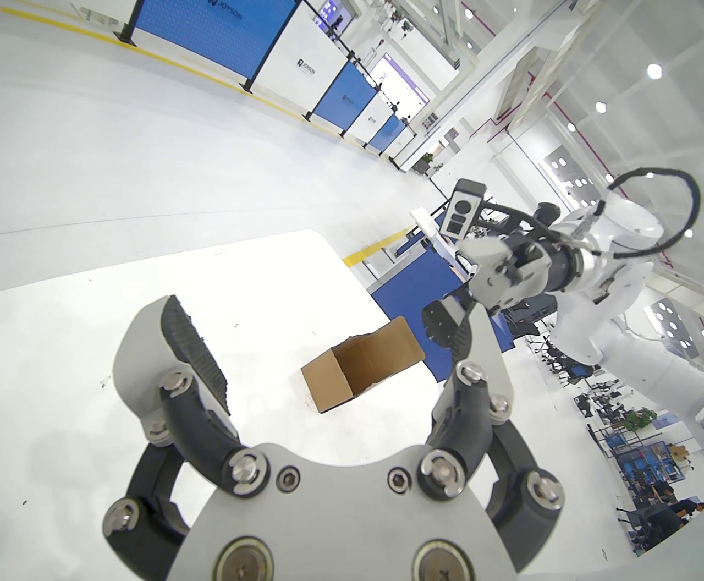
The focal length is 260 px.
point column 400, row 231/point column 287, row 351 farther from lens: Point column 400, row 231
point column 590, row 399 camera range: 5.44 metres
3D dist point column 354, row 198 to point column 537, row 76: 4.77 metres
point column 354, row 198 or point column 142, row 165 farther away: Point column 354, row 198
distance point column 590, row 399 to point column 400, row 231: 5.74 metres
farther target (point column 537, row 76, point column 210, row 165): Point column 537, row 76
